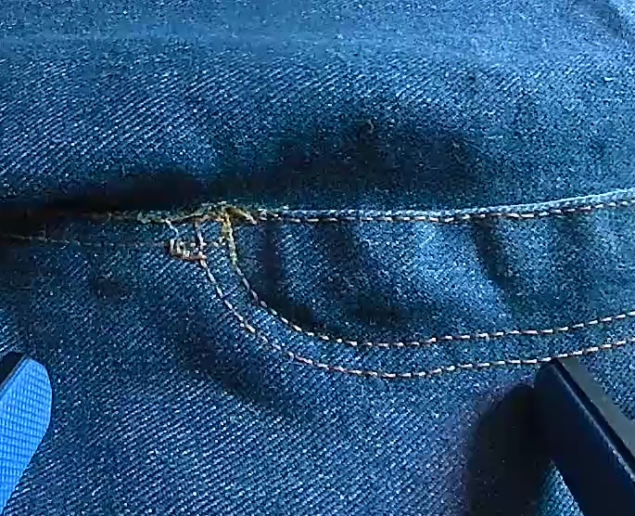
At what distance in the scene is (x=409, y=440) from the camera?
10.4 cm

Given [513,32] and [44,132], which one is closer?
[44,132]

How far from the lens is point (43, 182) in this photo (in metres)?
0.106

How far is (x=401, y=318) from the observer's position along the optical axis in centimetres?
11.4

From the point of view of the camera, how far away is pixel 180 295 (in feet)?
0.373

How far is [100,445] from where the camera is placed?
9.9cm

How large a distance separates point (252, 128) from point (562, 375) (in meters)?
0.078

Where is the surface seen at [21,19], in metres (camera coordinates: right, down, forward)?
(-0.084, -0.067, 0.137)

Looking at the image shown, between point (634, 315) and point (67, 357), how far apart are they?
0.403ft

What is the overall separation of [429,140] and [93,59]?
7.7 cm

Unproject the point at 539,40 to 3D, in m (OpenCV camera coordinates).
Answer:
(0.060, -0.057, 0.137)

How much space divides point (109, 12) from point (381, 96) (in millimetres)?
83

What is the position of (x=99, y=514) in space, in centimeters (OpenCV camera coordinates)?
(-3.9, 4.8, 9.2)

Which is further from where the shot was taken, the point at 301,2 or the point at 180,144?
the point at 301,2

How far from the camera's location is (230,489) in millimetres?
97

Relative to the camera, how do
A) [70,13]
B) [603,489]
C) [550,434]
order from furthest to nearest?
[70,13] > [550,434] > [603,489]

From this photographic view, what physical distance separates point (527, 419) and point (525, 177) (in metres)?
0.053

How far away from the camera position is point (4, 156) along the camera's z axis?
0.105 meters

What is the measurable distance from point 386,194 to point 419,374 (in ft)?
0.126

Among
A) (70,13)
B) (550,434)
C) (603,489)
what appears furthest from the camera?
(70,13)

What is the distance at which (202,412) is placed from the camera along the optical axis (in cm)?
10.4

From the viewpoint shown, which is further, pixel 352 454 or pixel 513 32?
pixel 513 32

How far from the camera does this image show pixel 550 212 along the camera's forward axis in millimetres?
120
